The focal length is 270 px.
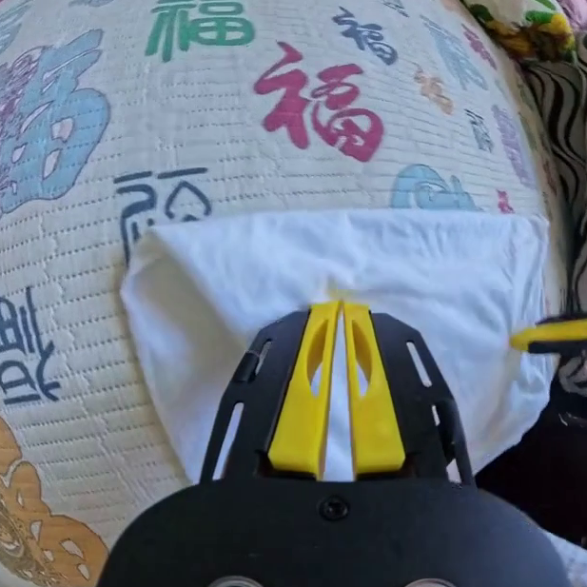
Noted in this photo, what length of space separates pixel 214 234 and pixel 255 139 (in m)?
0.072

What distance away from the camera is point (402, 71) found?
214 millimetres

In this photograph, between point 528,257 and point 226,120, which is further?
point 528,257

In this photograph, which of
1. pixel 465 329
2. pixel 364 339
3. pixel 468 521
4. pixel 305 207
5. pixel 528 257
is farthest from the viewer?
pixel 528 257

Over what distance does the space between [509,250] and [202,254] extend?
1.130 feet

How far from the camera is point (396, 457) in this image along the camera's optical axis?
56 mm

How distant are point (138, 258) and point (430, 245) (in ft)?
0.720

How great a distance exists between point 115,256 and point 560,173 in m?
0.971

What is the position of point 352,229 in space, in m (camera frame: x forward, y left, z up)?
(0.182, -0.041, 0.045)

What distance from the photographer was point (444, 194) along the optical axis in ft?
0.734

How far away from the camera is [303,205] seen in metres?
0.174

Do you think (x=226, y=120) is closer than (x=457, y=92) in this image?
Yes

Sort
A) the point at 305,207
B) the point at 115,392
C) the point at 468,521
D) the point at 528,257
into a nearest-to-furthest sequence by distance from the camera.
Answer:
the point at 468,521 < the point at 115,392 < the point at 305,207 < the point at 528,257

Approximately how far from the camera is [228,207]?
0.516 feet

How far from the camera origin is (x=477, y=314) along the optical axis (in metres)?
0.228

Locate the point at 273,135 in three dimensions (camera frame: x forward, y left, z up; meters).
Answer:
(0.167, 0.017, 0.108)

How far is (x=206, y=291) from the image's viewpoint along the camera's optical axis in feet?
0.482

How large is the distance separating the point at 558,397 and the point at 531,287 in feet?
1.317

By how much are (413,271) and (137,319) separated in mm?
196

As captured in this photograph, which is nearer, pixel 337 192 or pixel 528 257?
pixel 337 192

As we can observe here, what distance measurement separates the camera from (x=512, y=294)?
10.04 inches

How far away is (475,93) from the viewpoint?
0.902 ft

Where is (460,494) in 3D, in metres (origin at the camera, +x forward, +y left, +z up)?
(0.040, -0.034, -0.044)
